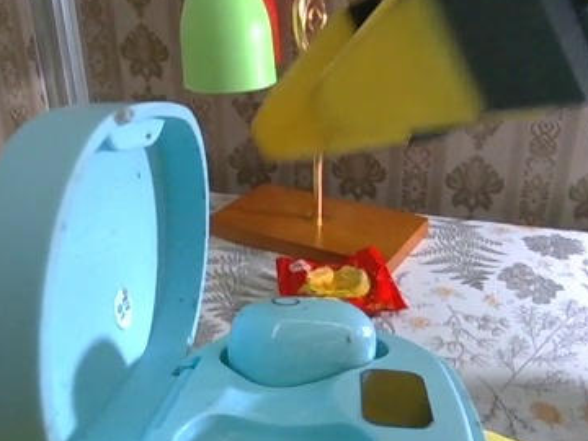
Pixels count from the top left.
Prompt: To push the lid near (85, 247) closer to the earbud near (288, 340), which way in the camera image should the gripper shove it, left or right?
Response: right

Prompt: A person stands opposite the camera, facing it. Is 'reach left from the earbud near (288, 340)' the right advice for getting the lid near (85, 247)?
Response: no

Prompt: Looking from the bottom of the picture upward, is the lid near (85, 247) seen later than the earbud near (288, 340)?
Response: yes

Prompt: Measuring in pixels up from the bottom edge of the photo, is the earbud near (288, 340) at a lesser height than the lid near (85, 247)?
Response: yes

